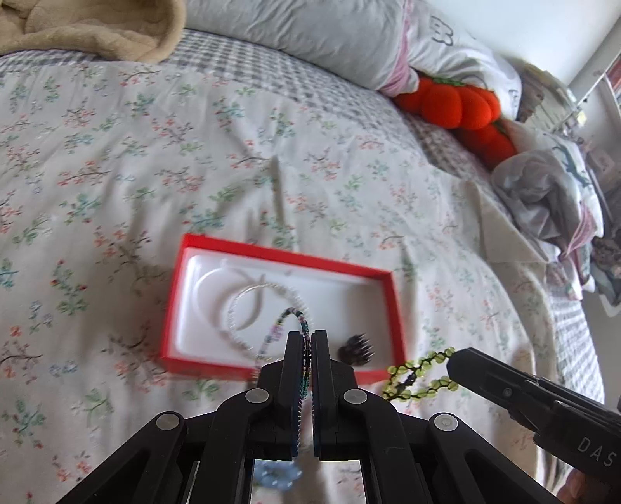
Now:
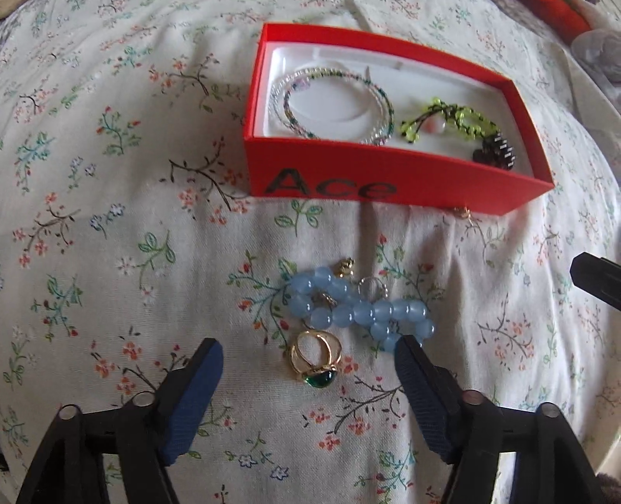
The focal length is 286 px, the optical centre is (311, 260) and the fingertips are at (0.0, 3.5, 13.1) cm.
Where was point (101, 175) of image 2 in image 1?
[56, 328]
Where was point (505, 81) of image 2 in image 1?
[386, 274]
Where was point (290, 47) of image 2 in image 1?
[204, 254]
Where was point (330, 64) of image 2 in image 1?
[235, 273]
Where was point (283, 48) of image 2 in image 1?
[198, 255]
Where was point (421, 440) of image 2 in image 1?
out of view
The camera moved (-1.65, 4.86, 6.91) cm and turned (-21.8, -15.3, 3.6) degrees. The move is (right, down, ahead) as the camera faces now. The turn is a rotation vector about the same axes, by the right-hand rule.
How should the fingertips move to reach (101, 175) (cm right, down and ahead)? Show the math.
In image 1: (56, 328)
Lens distortion: too large to triangulate
Depth ≈ 13.8 cm
Right of the camera ≈ -13.3 cm
Down from the camera ≈ -5.4 cm
Offset = (right, down, depth) − fingertips = (-13.3, -5.4, 13.8) − (0.0, 3.5, 13.1) = (-13.3, -8.9, 0.7) cm
Between the fingers? no
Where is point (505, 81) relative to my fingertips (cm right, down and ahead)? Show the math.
In image 1: (386, 274)
Lens distortion: too large to triangulate
Depth ≈ 14.3 cm
Right of the camera ≈ 14.5 cm
Down from the camera ≈ -13.4 cm
Offset = (right, down, depth) − fingertips = (14.5, -13.4, 14.3) − (0.0, 3.5, 13.1) = (14.5, -16.9, 1.2) cm
Between the fingers? no
